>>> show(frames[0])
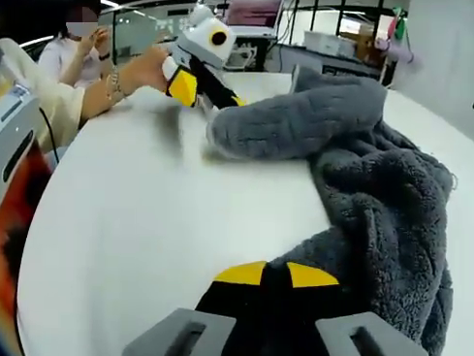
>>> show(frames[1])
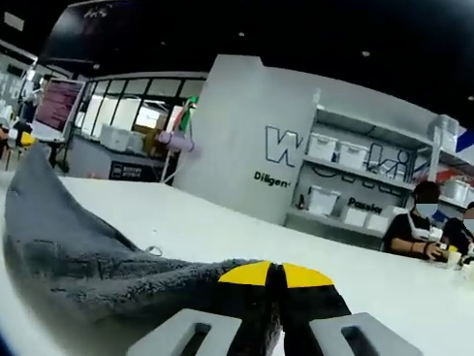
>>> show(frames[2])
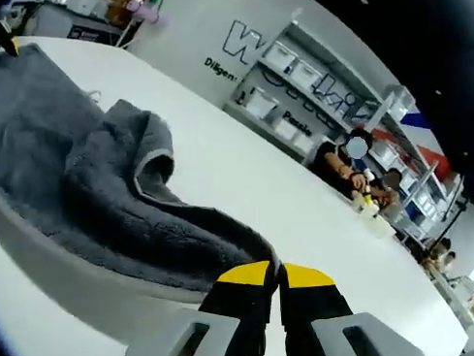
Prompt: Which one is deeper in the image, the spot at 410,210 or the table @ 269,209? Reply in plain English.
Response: The spot at 410,210, by depth.

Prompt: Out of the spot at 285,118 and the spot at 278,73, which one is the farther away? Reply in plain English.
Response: The spot at 285,118 is more distant.

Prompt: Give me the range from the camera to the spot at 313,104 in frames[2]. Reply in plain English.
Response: It's 2.554 m away.

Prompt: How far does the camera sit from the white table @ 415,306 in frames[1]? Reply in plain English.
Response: That's 0.291 m.

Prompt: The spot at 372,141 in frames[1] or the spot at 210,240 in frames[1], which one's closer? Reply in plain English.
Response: The spot at 210,240 in frames[1], by the look of it.

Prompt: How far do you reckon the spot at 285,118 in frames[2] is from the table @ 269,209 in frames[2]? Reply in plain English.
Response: About 2.489 m, straight-line.

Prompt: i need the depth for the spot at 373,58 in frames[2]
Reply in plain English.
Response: 2.164 m or so.

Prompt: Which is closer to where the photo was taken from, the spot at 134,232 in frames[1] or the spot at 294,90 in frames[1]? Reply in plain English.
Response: The spot at 134,232 in frames[1] is nearer the lens.

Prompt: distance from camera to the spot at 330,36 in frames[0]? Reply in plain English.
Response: Maybe 1.629 m.

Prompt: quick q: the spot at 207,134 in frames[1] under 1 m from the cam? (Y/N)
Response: N

